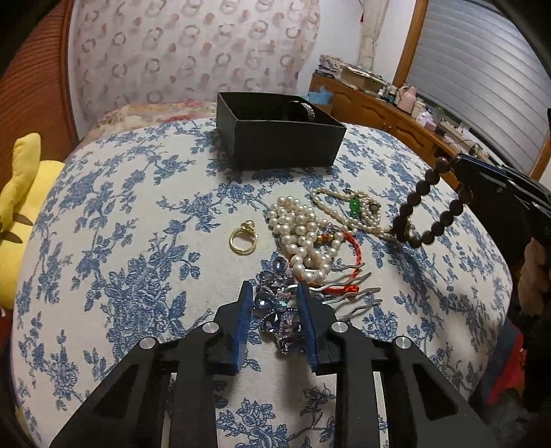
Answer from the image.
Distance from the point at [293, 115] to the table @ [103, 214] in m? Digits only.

0.285

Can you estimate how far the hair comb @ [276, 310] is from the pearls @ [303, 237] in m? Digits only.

0.058

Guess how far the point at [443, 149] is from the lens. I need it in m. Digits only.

0.913

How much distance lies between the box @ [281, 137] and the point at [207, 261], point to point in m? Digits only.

0.138

